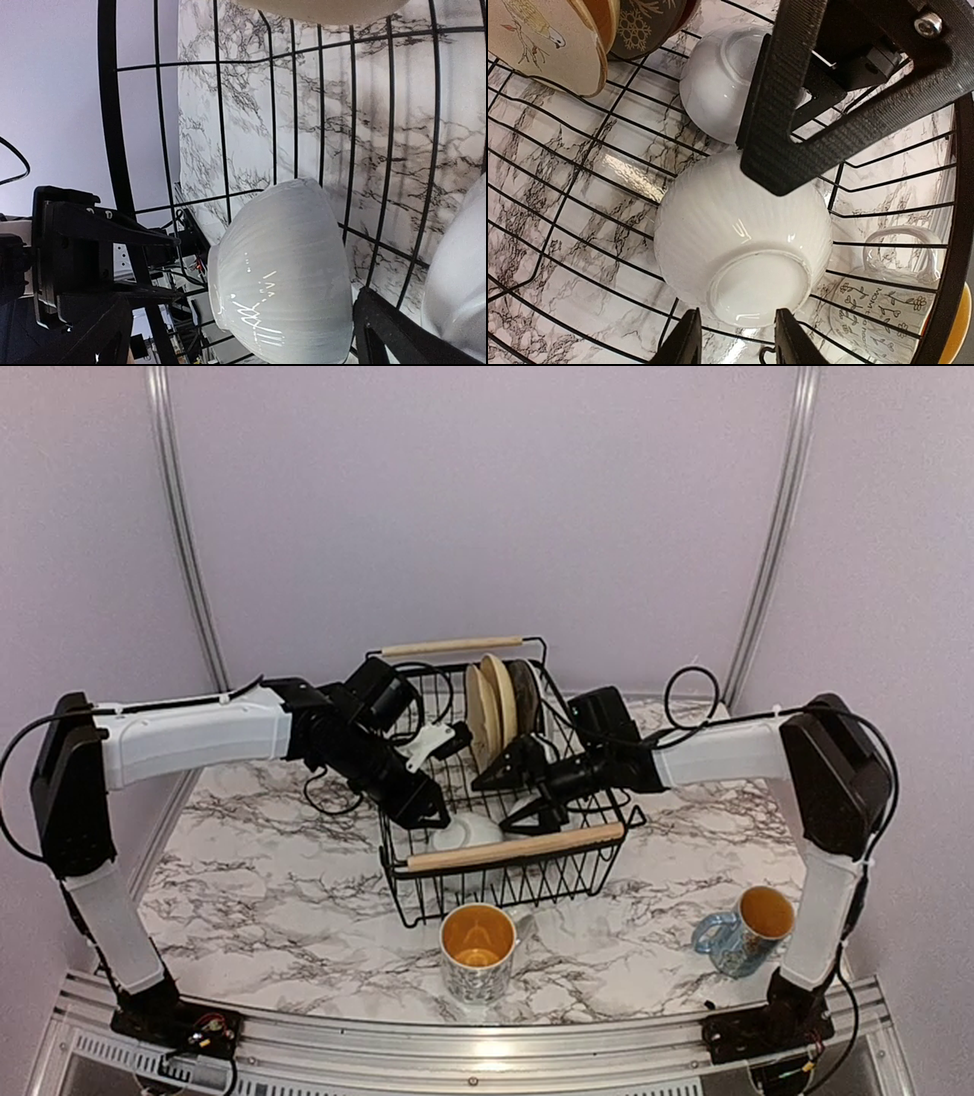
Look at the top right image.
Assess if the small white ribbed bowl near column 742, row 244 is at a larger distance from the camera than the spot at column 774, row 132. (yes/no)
Yes
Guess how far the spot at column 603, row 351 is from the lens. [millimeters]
About 181 millimeters
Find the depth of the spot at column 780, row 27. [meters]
About 0.052 meters
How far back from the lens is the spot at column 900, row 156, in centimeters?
About 28.7 centimeters
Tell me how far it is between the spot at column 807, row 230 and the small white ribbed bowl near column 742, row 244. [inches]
About 1.3 inches
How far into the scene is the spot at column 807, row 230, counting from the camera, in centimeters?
About 12.0 centimeters
